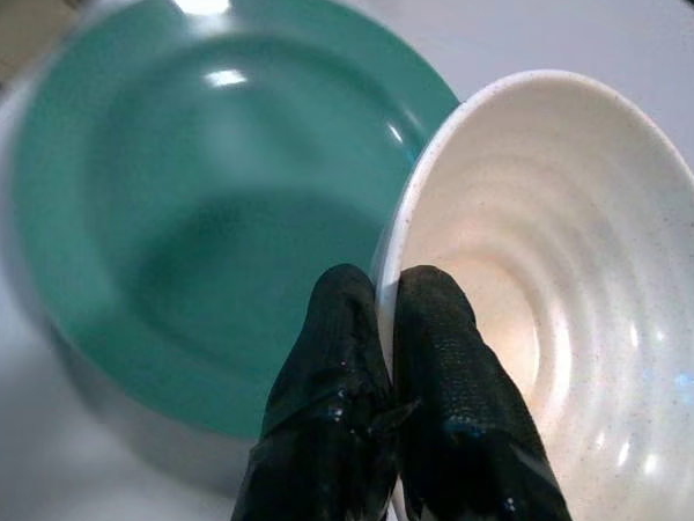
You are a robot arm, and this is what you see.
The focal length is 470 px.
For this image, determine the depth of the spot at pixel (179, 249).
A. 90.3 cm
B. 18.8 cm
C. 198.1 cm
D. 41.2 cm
B
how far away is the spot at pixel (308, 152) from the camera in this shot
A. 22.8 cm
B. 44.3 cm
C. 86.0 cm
A
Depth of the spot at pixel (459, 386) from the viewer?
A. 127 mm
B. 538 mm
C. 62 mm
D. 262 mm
C
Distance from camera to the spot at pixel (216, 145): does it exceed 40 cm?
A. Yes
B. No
B
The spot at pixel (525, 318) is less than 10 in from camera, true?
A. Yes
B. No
A
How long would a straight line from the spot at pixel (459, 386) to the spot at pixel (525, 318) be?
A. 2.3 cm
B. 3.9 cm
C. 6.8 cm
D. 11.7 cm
D
